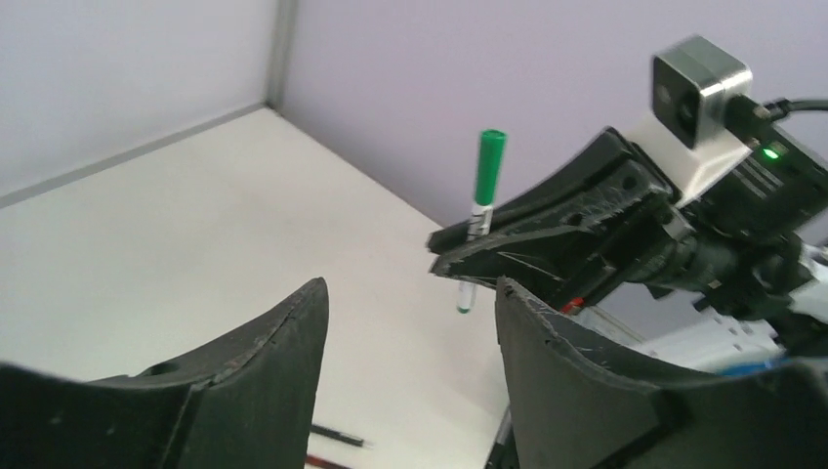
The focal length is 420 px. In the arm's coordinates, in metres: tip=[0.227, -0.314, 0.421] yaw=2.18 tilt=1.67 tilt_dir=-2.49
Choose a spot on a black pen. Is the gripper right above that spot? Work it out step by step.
Black pen: at (336, 436)
Going straight down, the gripper lands: below the image
Gap right in the image: about 0.050 m
Gap up in the image: about 0.094 m
Image right, in the arm's axes = (cos(yaw), sin(yaw)) = (cos(2.18), sin(2.18)) = (-0.572, 0.820)
Image up, in the arm's axes = (-sin(yaw), cos(yaw)) = (-0.820, -0.572)
Move = gap right * image right + gap up * image up = 0.050 * (-0.572, 0.820) + 0.094 * (-0.820, -0.572) = (-0.106, -0.013) m
New position = tip + move = (0.227, -0.314) + (-0.106, -0.013) = (0.121, -0.327) m
Distance to move = sqrt((-0.106)^2 + (-0.013)^2) = 0.107 m
Lined up (within 0.02 m)? 0.107 >= 0.02, so no
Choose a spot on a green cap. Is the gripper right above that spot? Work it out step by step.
Green cap: at (491, 161)
Going straight down, the gripper lands: below the image
Gap right in the image: about 0.035 m
Gap up in the image: about 0.073 m
Image right, in the arm's axes = (cos(yaw), sin(yaw)) = (cos(2.18), sin(2.18)) = (-0.572, 0.820)
Image up, in the arm's axes = (-sin(yaw), cos(yaw)) = (-0.820, -0.572)
Move = gap right * image right + gap up * image up = 0.035 * (-0.572, 0.820) + 0.073 * (-0.820, -0.572) = (-0.080, -0.013) m
New position = tip + move = (0.227, -0.314) + (-0.080, -0.013) = (0.147, -0.327) m
Distance to move = sqrt((-0.080)^2 + (-0.013)^2) = 0.081 m
Lined up (within 0.02 m)? 0.081 >= 0.02, so no
